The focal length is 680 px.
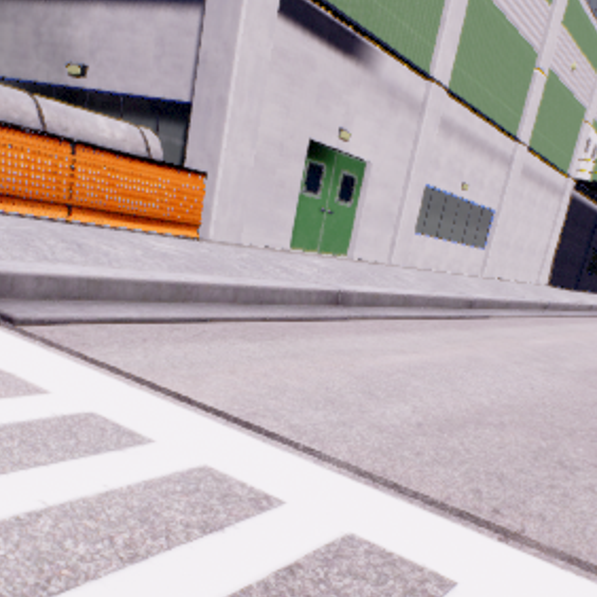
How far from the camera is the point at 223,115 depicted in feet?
46.0

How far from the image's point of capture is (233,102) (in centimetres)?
1401

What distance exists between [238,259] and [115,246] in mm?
3080

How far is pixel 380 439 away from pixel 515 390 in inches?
100

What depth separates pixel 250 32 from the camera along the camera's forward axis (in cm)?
1402

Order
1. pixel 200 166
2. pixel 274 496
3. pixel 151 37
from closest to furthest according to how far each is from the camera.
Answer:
1. pixel 274 496
2. pixel 200 166
3. pixel 151 37

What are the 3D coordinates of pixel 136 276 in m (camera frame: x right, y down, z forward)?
(-1.31, -0.13, 5.73)

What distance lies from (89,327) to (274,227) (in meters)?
11.5

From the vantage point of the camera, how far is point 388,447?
11.0 feet

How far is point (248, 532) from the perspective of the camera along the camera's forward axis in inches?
84.8

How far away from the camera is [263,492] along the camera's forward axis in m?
2.51

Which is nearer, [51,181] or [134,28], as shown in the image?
[51,181]

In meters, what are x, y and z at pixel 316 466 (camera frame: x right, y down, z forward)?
(0.08, 0.75, 2.90)

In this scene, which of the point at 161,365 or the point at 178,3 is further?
the point at 178,3

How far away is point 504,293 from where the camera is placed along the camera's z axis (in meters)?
22.6

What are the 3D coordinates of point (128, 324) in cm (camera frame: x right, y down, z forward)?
(-126, 24, 516)

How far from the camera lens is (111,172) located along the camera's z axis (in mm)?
12101

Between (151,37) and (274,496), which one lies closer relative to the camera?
(274,496)

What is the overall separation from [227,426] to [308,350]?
7.84 feet

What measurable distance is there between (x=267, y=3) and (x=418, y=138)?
7.43 m

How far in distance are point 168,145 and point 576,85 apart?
22.4 metres

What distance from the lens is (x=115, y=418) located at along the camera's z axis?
120 inches

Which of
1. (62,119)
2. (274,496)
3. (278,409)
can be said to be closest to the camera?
(274,496)
